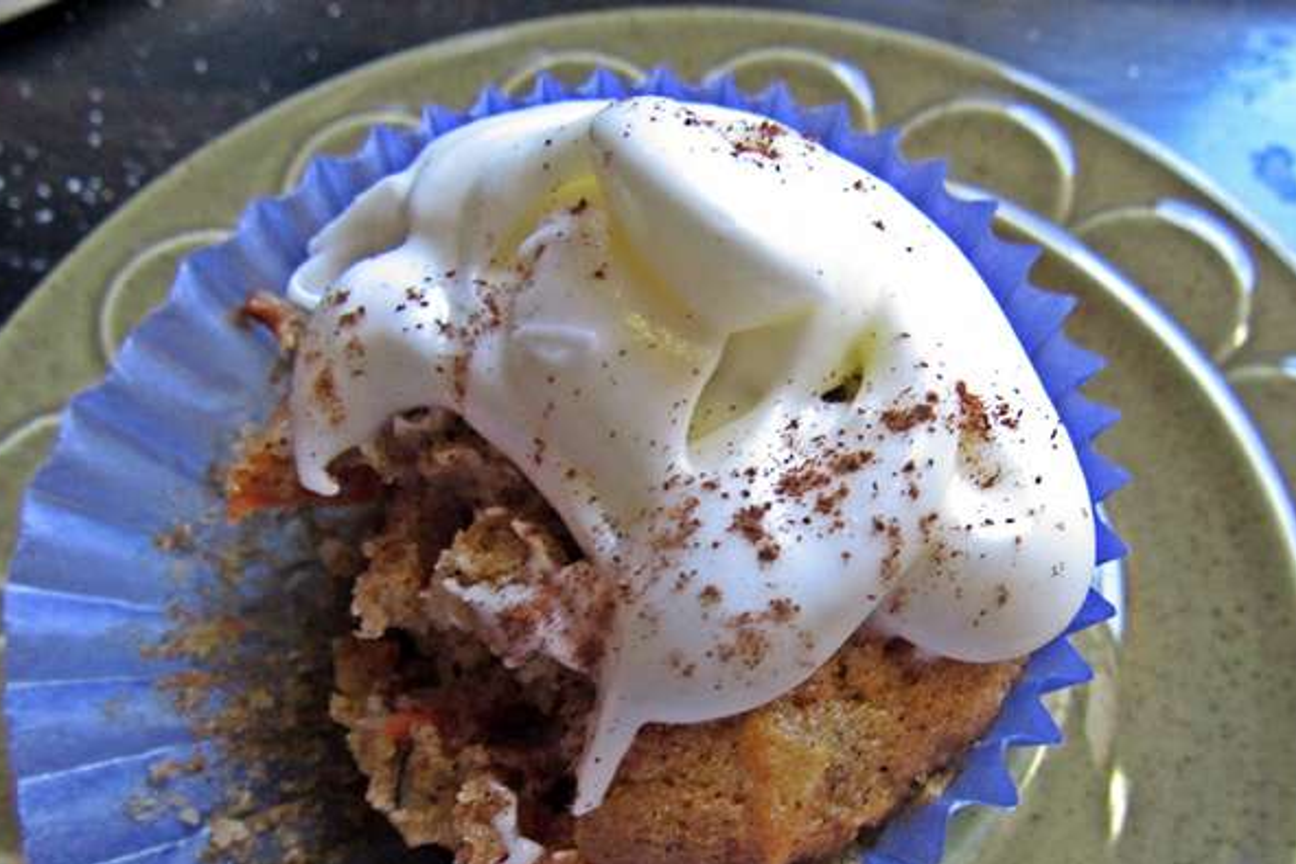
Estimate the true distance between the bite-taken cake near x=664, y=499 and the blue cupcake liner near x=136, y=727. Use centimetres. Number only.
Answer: 5.9
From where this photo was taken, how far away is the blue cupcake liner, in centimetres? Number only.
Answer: 19.1
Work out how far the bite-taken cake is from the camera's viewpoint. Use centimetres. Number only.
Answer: 16.4
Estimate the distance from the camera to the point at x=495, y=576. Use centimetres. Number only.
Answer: 17.2
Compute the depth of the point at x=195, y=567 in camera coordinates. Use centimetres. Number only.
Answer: 20.0
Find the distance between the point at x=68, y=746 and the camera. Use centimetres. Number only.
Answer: 18.7
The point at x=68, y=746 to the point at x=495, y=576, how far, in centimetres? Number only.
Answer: 4.5
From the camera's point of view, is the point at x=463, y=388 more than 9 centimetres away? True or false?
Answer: true
